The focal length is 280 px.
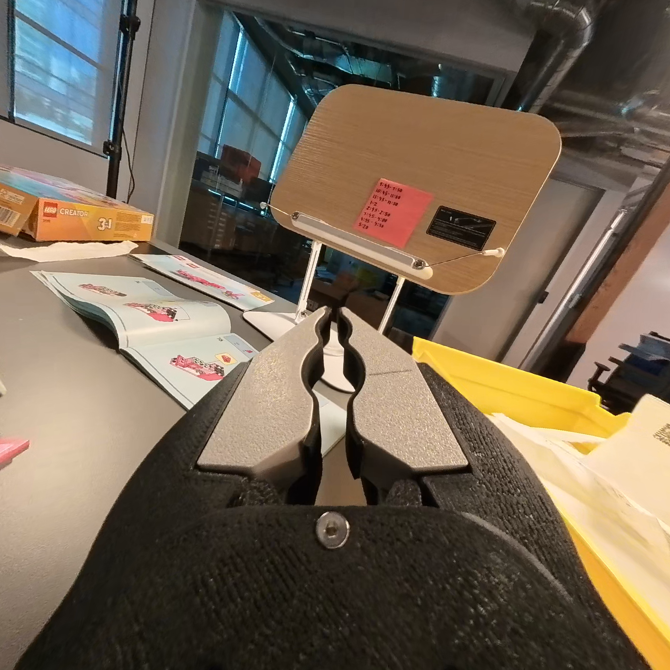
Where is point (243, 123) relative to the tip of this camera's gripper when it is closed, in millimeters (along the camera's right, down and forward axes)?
(-1378, -3159, 4061)

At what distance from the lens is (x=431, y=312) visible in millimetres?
4264

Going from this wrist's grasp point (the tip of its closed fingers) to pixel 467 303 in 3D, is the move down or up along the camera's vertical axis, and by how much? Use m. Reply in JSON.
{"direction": "up", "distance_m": 0.416}

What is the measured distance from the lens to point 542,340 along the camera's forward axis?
11.790 ft

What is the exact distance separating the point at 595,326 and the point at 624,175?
2036mm

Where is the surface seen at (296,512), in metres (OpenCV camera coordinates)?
(-0.007, 0.033, 0.052)

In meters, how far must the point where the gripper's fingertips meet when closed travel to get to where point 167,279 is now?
0.419

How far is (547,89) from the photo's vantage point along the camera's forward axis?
2.272 metres

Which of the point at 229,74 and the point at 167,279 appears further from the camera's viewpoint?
the point at 229,74

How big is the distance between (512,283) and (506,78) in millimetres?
2152

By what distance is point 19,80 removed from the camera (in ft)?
6.994

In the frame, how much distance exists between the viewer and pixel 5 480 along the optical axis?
0.133 m

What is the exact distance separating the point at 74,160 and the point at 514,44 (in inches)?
148.68

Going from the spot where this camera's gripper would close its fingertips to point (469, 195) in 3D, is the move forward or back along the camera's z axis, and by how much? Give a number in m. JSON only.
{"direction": "forward", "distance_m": 0.192}

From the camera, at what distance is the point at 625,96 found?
2.362 m

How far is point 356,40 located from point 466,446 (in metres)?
3.460

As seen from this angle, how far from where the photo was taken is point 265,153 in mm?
4908

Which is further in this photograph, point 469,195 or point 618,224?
point 618,224

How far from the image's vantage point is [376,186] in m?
0.387

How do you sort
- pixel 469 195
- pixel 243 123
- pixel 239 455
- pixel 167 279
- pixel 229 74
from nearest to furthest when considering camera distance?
pixel 239 455 → pixel 469 195 → pixel 167 279 → pixel 229 74 → pixel 243 123

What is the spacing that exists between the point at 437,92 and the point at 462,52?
1381 millimetres

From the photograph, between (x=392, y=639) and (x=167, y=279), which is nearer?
(x=392, y=639)

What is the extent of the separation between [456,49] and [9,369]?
3187mm

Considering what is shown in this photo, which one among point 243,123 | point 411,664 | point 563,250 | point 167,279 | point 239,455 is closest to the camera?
point 411,664

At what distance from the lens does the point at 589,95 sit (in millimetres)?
2440

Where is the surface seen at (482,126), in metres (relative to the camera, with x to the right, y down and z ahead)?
(0.184, -0.261, 0.351)

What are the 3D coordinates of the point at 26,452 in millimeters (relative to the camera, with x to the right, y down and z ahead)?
(-162, 62, 148)
